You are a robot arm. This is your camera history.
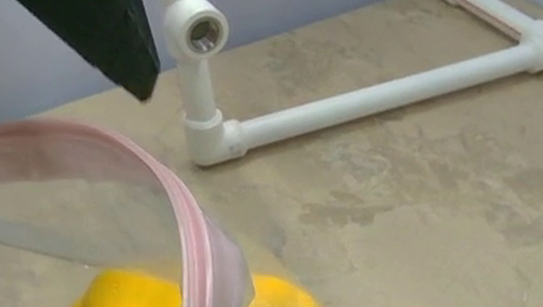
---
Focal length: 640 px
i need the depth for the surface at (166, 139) about 60.2 centimeters
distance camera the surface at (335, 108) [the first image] about 58.7 centimeters
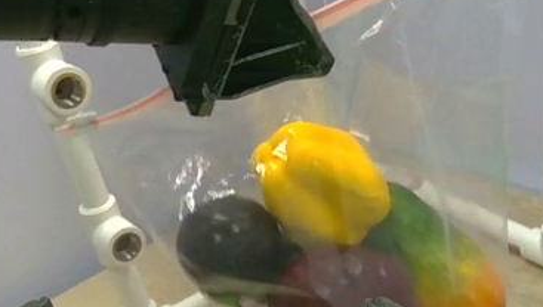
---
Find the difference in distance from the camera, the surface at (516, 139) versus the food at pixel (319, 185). about 43.0 centimeters
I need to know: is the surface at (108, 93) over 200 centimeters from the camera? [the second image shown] no
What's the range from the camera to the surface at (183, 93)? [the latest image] about 28.9 centimeters
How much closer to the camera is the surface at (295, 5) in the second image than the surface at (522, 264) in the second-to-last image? 15.7 centimeters
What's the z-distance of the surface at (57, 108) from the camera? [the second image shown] about 48.1 centimeters
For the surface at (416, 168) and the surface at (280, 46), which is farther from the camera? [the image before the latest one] the surface at (280, 46)
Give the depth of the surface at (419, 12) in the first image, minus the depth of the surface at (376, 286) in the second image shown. 39.6 centimeters
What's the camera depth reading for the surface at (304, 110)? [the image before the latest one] about 58.1 centimeters
